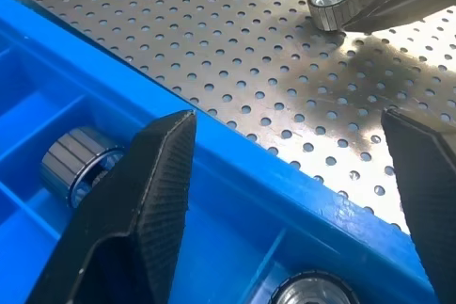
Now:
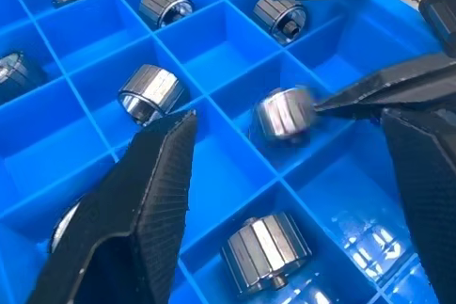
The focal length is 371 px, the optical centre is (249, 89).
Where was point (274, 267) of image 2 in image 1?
out of view
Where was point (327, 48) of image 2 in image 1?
hidden
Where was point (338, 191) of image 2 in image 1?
out of view
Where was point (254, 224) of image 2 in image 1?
out of view
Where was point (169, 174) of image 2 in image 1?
on the gripper
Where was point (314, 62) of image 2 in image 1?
hidden
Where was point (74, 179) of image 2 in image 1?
out of view
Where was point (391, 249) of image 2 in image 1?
out of view
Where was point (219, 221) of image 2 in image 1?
out of view
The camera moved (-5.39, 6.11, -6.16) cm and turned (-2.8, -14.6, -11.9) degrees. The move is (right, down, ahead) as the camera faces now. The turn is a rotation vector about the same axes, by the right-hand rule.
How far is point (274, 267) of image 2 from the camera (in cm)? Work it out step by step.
Match in image 1: out of view, so can't triangulate
Depth by eye ≈ 13.9 cm
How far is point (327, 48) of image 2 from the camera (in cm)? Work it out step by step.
Match in image 1: hidden, so can't triangulate
Depth by eye ≈ 23.1 cm
